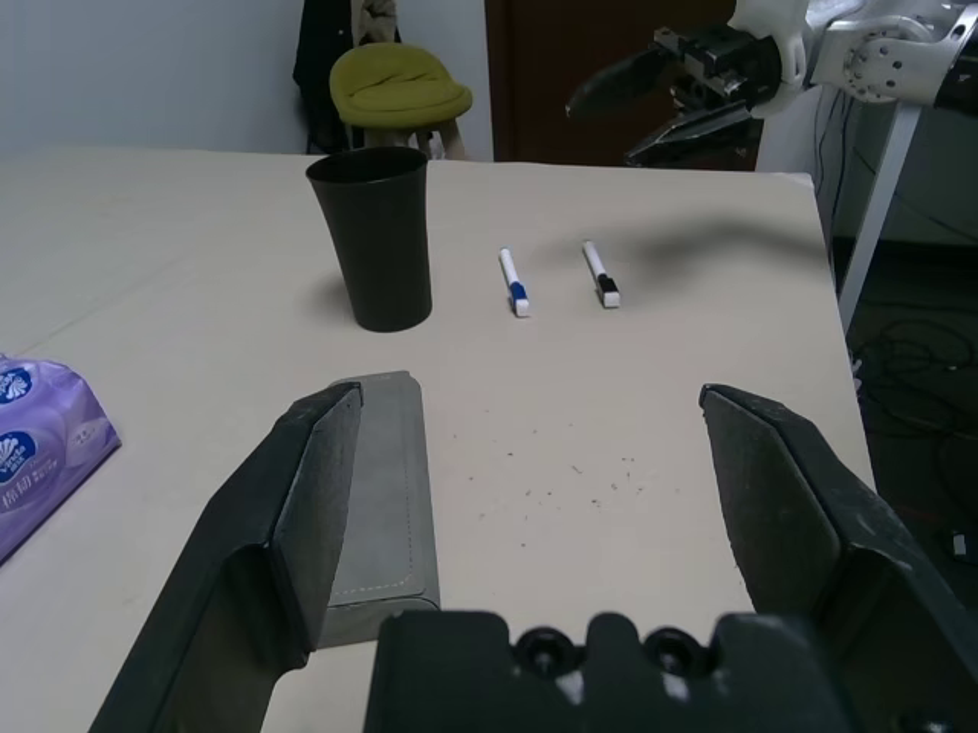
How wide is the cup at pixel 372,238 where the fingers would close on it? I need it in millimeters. I'd estimate 64 mm.
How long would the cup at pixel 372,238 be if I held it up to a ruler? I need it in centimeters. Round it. It comes to about 13 cm.
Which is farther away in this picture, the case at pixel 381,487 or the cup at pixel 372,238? The cup, it's more distant.
